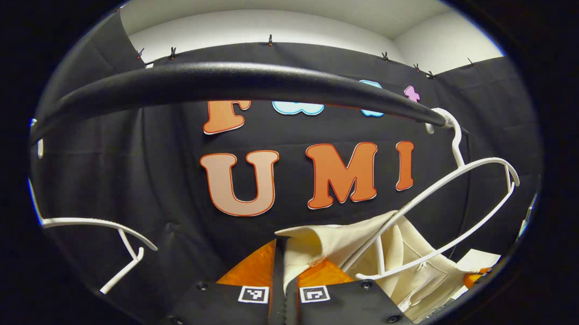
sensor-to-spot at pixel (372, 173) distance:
72.9 centimeters.
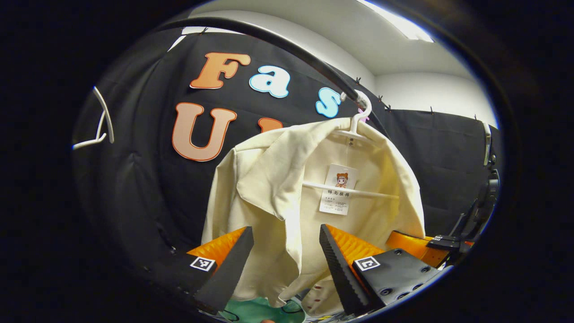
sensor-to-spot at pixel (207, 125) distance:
58.5 centimeters.
